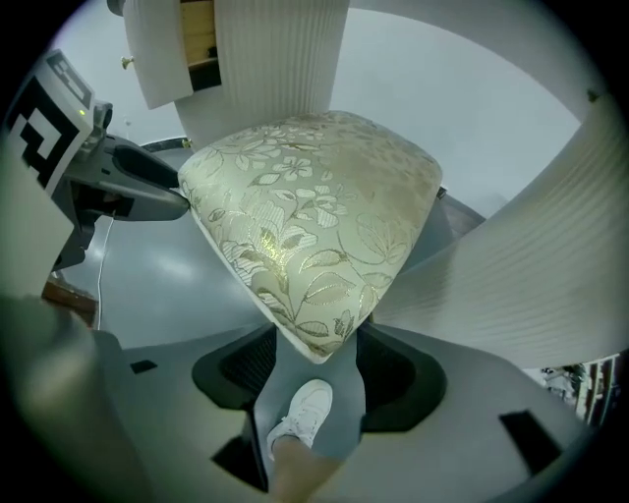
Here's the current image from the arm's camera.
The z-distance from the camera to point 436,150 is 64.2cm.
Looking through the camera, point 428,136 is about 59.3cm away.
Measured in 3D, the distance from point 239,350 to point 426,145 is 112.2cm.
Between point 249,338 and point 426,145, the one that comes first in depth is point 249,338.
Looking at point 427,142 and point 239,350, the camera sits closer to point 239,350.
